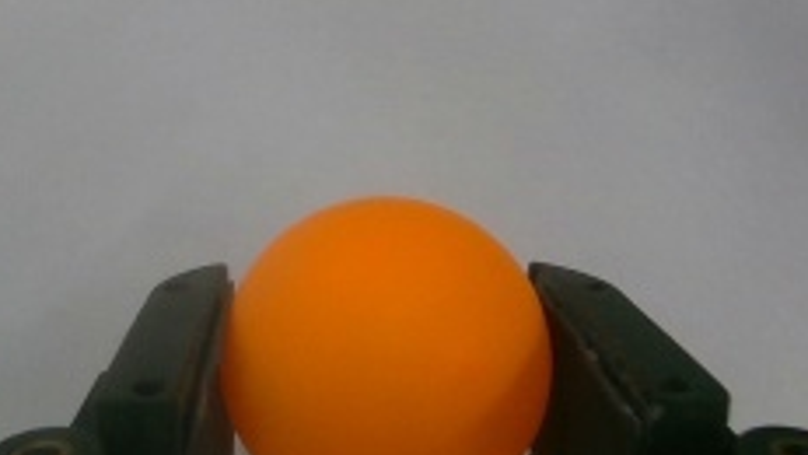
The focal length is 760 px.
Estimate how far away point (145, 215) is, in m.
0.159
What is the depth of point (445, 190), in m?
0.177
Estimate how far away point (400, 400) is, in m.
0.069
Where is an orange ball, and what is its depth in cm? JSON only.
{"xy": [390, 341], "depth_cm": 6.8}
